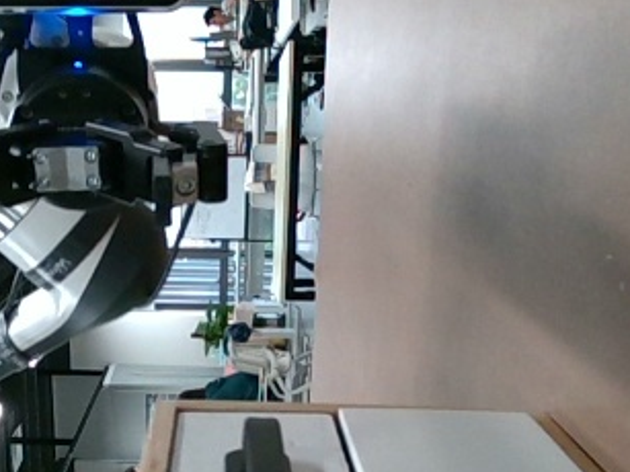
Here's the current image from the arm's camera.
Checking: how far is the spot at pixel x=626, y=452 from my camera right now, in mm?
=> It's about 351 millimetres away.
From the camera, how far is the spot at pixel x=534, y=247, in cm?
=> That's 46.7 centimetres.
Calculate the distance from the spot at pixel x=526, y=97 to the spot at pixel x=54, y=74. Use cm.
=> roughly 27.3 centimetres
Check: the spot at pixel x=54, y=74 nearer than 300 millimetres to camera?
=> no
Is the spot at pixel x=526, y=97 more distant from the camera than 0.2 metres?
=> yes
